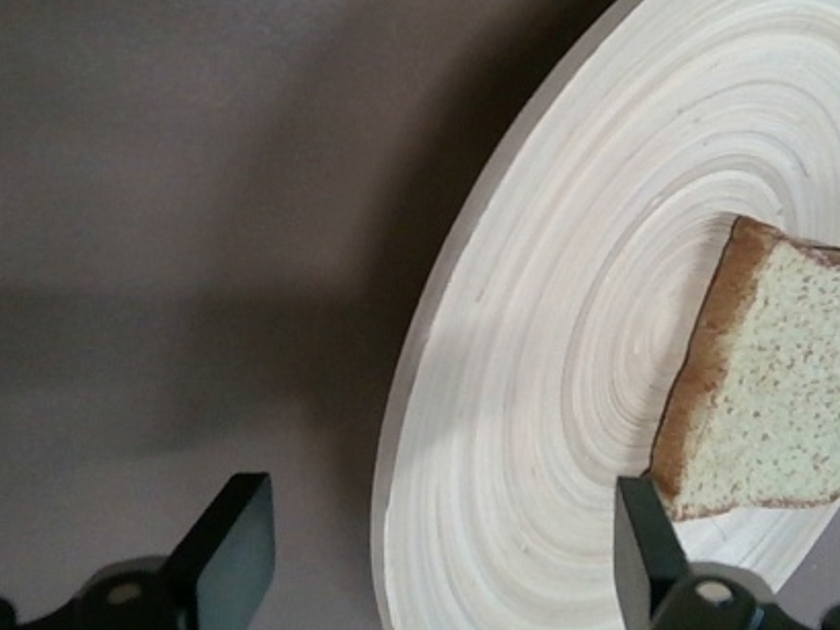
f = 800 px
As viewed by the camera, the gripper fingers sit, relative to the round beige plate seen at <783, 76>, on the left.
In camera directions, the bread seen at <797, 403> must be moved to the round beige plate seen at <783, 76> by 1 inch left, 5 inches up and 2 inches back.
